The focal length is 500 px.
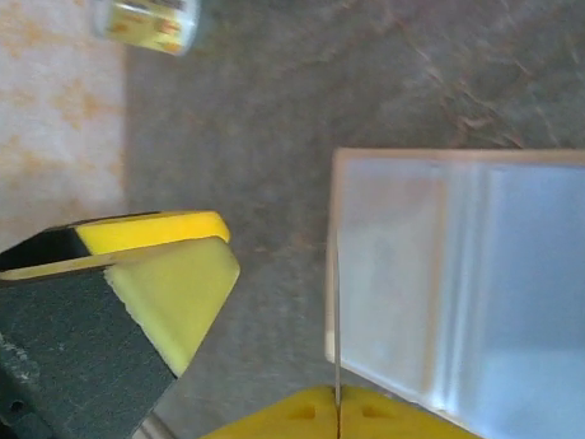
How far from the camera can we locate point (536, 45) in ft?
0.52

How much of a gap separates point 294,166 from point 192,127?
0.15m

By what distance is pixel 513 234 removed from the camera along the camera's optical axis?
161 millimetres

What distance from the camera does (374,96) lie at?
0.740 ft

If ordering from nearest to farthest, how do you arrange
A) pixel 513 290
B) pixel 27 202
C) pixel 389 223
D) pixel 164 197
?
pixel 513 290
pixel 389 223
pixel 164 197
pixel 27 202

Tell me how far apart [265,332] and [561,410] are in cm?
19.2

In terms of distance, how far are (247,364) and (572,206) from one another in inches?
9.45

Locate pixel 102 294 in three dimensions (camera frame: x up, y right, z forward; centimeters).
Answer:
(-1.9, -4.8, 13.2)

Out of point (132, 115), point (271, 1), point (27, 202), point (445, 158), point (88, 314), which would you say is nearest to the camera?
point (88, 314)

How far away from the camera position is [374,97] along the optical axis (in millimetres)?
226

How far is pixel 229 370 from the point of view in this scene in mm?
354

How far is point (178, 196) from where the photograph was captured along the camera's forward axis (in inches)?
16.93

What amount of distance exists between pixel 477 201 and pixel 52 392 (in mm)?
143

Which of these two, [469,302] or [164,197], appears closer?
[469,302]

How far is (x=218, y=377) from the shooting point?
0.37 meters

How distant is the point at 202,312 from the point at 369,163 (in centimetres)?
11.3

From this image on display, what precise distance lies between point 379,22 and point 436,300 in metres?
0.13

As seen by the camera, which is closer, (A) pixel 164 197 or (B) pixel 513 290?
(B) pixel 513 290

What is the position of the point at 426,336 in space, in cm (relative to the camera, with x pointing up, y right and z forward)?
(-4.7, 5.3, 19.3)

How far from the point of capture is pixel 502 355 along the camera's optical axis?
164 mm

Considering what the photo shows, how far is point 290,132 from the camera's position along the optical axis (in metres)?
0.28

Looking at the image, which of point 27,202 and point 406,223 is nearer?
point 406,223

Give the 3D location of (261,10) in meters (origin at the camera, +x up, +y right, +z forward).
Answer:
(0.129, -0.019, 0.311)
